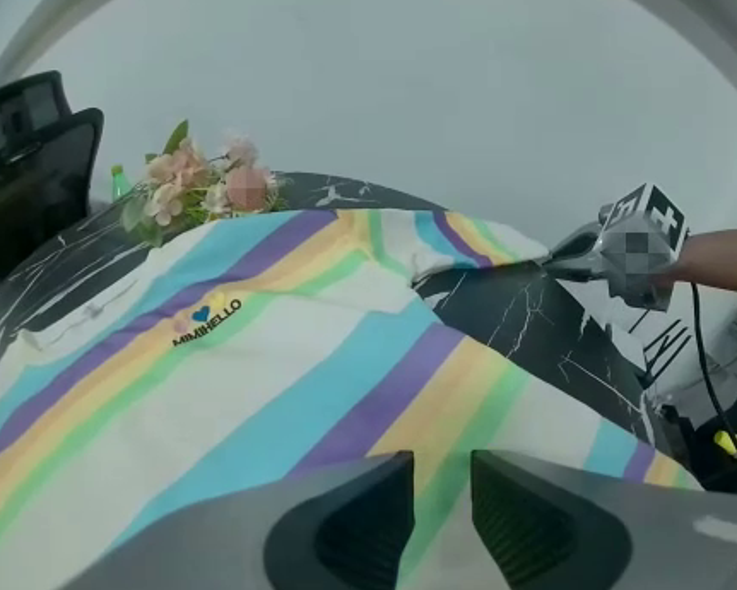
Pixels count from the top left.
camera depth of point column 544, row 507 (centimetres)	5
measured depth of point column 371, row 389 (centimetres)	15
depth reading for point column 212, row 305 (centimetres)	19
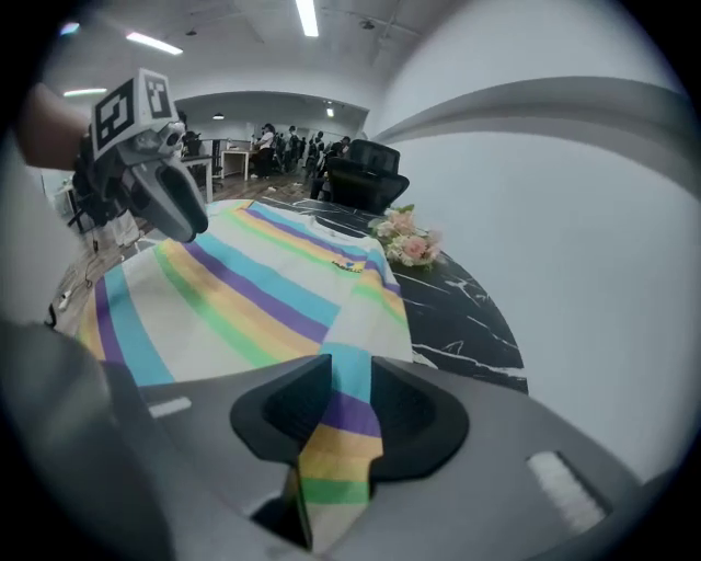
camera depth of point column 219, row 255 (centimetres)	21
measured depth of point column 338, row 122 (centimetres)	349
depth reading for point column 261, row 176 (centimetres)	369
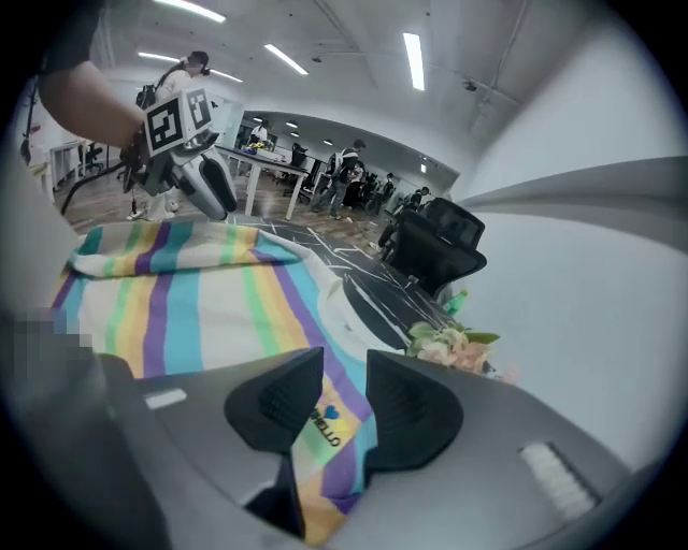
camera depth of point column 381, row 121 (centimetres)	287
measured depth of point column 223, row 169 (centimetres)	21
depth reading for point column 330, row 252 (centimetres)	39
